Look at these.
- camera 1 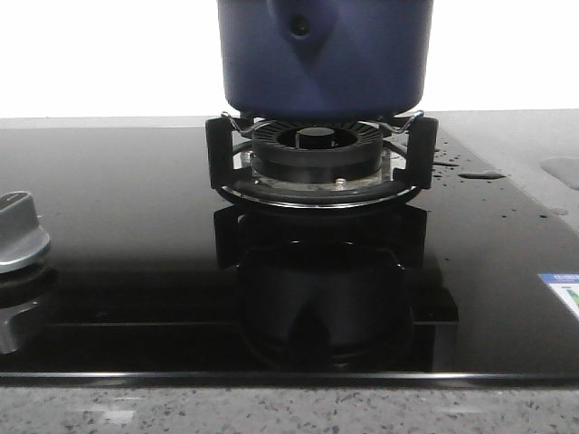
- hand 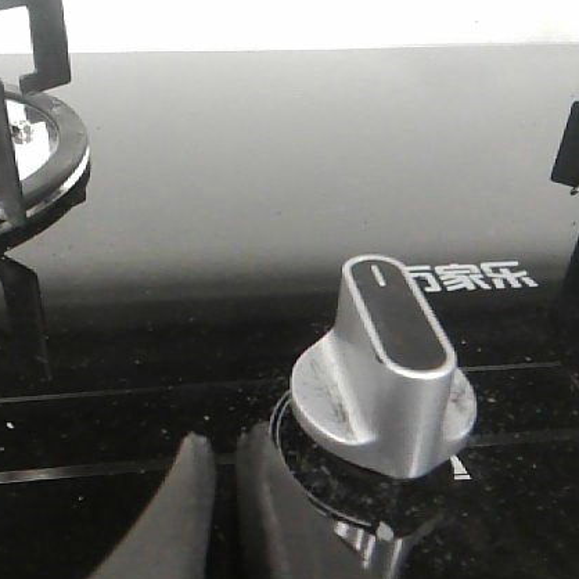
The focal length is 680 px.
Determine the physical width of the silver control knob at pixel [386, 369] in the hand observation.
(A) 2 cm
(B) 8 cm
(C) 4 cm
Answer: (C) 4 cm
